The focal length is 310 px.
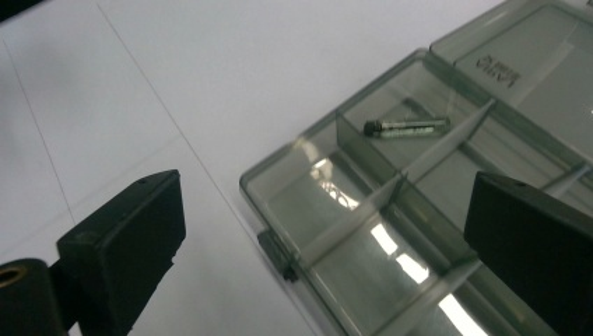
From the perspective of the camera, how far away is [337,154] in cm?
19.6

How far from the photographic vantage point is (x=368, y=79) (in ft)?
0.73

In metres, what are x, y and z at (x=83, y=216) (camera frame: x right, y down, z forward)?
(-0.145, 0.033, 0.206)

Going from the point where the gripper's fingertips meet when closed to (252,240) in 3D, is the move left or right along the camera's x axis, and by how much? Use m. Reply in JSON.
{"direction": "left", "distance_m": 0.035}

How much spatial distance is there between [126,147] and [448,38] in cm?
23.9

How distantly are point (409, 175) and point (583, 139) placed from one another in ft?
0.39

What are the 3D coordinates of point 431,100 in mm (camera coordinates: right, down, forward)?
(91, -45, 204)

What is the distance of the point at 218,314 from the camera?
16.9 centimetres

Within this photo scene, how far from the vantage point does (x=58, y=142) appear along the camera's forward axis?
237 mm

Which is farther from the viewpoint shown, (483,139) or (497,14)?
(497,14)

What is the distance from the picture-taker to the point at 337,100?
0.712 ft

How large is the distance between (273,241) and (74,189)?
0.543ft

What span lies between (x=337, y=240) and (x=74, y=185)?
192mm

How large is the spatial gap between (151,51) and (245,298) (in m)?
0.22

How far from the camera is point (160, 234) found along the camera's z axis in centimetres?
7.8

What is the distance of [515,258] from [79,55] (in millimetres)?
348

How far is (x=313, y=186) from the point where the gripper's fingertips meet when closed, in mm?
78

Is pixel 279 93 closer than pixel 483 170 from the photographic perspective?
No

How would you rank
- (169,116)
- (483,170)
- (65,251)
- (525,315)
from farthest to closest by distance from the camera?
(169,116) → (483,170) → (525,315) → (65,251)

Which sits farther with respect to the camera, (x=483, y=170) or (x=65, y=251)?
(x=483, y=170)

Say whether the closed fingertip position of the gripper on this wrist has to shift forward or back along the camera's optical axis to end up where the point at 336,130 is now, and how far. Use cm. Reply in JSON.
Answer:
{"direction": "forward", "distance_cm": 6.7}

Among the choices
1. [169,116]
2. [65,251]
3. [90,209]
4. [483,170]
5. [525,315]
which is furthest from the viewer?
[169,116]

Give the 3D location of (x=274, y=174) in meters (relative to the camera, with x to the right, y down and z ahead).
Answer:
(-0.012, 0.004, 0.175)

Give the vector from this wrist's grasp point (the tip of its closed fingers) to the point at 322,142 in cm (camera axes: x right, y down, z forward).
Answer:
(0.7, -2.2, 6.9)

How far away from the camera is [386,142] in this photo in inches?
7.72

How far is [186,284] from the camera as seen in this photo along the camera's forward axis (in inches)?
7.01

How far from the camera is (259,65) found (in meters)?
0.24
